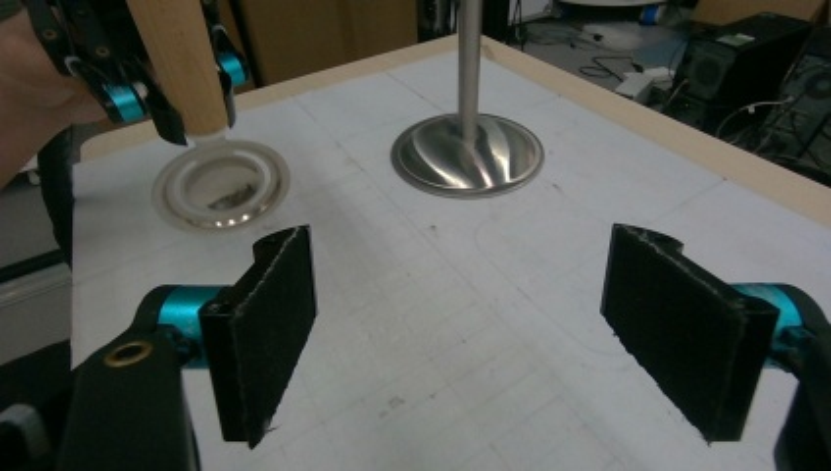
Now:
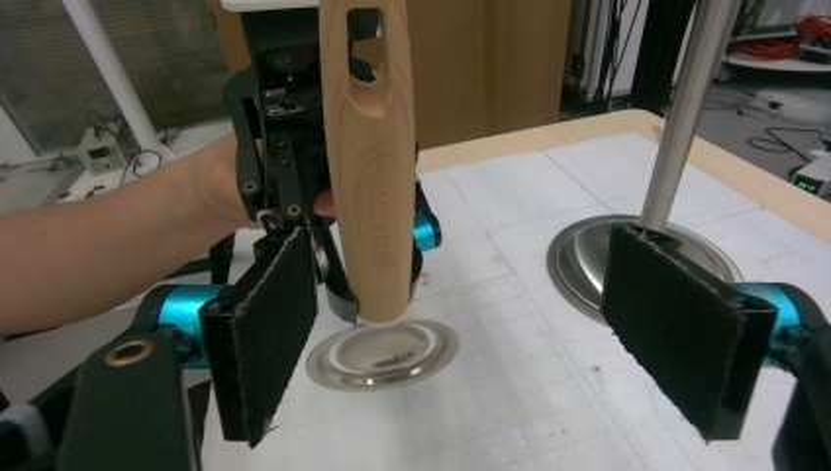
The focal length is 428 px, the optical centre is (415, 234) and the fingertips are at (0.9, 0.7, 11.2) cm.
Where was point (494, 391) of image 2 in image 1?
[351, 259]
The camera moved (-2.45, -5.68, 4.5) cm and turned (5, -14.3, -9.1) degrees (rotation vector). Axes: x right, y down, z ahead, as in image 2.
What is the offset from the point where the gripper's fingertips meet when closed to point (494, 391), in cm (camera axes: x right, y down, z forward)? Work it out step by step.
Match in image 1: (351, 259)
Lens distortion: small
With the camera's turn undone = (351, 259) rotated by (-5, 14.3, 9.1) degrees = (452, 295)
Shift in y = 295 − 391 = -96 px
Pixels from centre = 295 − 234 = 61 px
Depth = (focal length × move down − pixels from centre × move ahead) ÷ shift = (428 × (-5.68) − 61 × 4.5) ÷ (-96) = (-2431.04 − 274.5) ÷ (-96) = -2705.54 ÷ (-96) = 28.2 cm
Right of the camera = (x − centre x) × depth ÷ focal length = (494 − 415) × 28.2 ÷ 428 = 5.2 cm
Down from the camera = (y − centre y) × depth ÷ focal length = (391 − 234) × 28.2 ÷ 428 = 10.3 cm
From the fingertips = (right, down, depth) − fingertips = (5.2, 10.3, 28.2) − (0.9, 0.7, 11.2) = (4.3, 9.6, 17.0) cm
Would closing now pinch that exact spot? no
